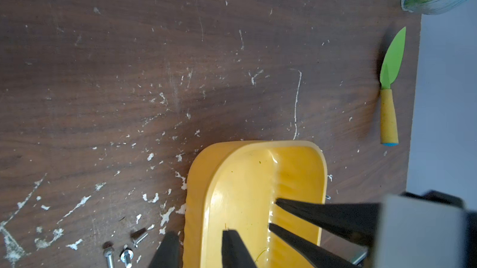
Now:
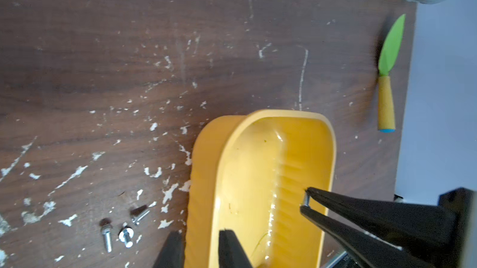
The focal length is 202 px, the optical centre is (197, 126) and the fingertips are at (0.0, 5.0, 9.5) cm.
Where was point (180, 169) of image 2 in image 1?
[176, 194]
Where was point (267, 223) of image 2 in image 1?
[265, 240]
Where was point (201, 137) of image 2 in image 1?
[195, 164]
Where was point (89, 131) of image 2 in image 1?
[92, 165]
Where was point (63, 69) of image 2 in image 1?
[69, 114]
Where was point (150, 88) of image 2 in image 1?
[146, 123]
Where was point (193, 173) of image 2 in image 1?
[188, 197]
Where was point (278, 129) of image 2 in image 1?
[272, 151]
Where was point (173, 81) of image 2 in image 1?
[168, 114]
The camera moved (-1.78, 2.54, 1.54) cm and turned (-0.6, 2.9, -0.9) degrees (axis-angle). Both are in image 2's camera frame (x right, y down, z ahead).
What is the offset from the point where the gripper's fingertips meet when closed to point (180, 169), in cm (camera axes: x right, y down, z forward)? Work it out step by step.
In image 1: (176, 194)
Lens distortion: small, but non-square pixels can throw off triangulation
Depth: about 20.5 cm
Right of the camera: about -1.8 cm
Down from the camera: about 4.1 cm
Offset = (right, down, depth) - fingertips = (-1.8, 4.1, 20.5) - (0.0, 5.0, 9.5) = (-1.8, -0.9, 11.0) cm
Between the fingers? no
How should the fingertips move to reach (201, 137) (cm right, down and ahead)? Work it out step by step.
In image 1: (195, 164)
Lens distortion: small, but non-square pixels can throw off triangulation
Depth: about 19.3 cm
Right of the camera = (x - centre x) * depth / focal length = (201 - 197) * 19.3 / 202 = 0.4 cm
Down from the camera = (y - centre y) * depth / focal length = (137 - 126) * 19.3 / 202 = 1.1 cm
Offset = (right, down, depth) - fingertips = (0.4, 1.1, 19.3) - (0.0, 5.0, 9.5) = (0.4, -3.9, 9.8) cm
Between the fingers? no
